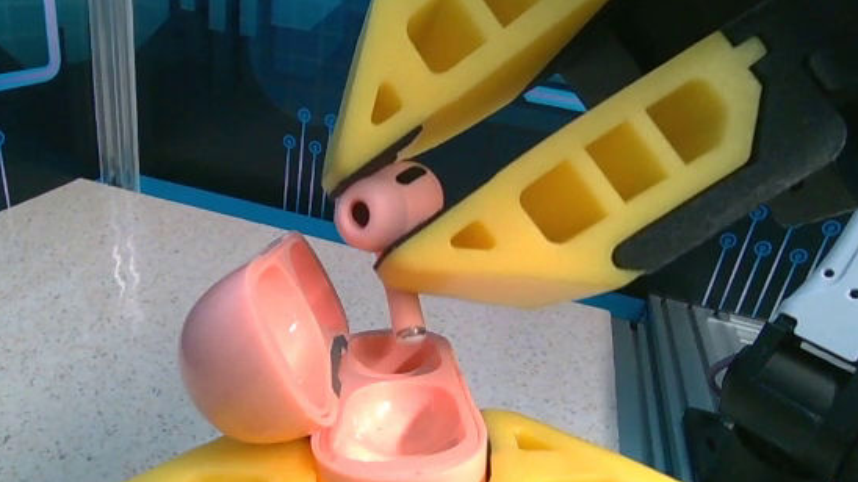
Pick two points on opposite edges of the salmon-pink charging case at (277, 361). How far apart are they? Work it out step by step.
Actual size ≈ 2.0 cm
Endpoints: (222, 279), (321, 427)
Apparent size = √((321 − 222)² + (427 − 279)²) = 178 px
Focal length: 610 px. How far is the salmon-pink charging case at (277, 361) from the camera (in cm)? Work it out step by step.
Distance = focal length × actual size ÷ apparent size = 610 × 2.0 ÷ 178 = 6.9 cm
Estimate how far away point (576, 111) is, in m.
0.671
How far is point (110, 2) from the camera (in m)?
0.762
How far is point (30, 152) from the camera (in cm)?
73.2
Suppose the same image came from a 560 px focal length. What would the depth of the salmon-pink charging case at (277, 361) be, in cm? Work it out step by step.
Distance = focal length × actual size ÷ apparent size = 560 × 2.0 ÷ 178 = 6.3 cm
